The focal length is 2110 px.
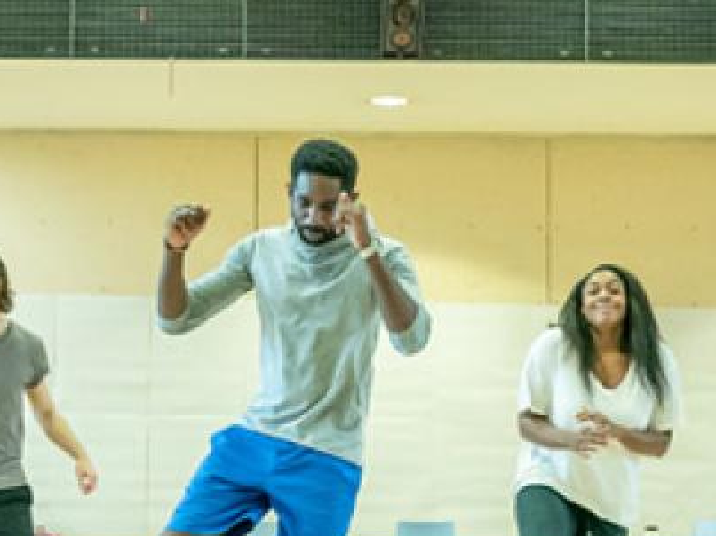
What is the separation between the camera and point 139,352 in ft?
38.2

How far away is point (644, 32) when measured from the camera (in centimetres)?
966

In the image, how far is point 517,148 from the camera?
39.0 ft

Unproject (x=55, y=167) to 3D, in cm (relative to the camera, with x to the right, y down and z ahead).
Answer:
(-168, -56, 1171)

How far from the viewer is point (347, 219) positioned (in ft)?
15.4

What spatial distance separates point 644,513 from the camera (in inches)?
460

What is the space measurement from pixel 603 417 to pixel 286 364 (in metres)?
1.10

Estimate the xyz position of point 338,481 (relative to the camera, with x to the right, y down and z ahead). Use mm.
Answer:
(-46, 495, 4865)

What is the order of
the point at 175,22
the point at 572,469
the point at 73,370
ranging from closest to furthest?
1. the point at 572,469
2. the point at 175,22
3. the point at 73,370

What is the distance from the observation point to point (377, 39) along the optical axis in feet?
31.3

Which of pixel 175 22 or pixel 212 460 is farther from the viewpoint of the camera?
pixel 175 22

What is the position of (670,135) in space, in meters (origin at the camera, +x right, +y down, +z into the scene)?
(1.76, -0.74, 11.94)

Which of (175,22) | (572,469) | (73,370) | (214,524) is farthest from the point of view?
(73,370)

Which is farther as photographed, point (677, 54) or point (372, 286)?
point (677, 54)

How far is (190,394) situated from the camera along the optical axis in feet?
38.2

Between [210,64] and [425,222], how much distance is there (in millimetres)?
2415

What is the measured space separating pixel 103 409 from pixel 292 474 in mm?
6928

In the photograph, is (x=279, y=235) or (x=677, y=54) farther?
(x=677, y=54)

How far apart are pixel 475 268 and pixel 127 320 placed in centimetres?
196

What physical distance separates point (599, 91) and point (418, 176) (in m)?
1.67

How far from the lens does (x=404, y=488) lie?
11689 mm

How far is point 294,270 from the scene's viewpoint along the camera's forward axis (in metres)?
4.91

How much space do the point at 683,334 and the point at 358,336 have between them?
719cm
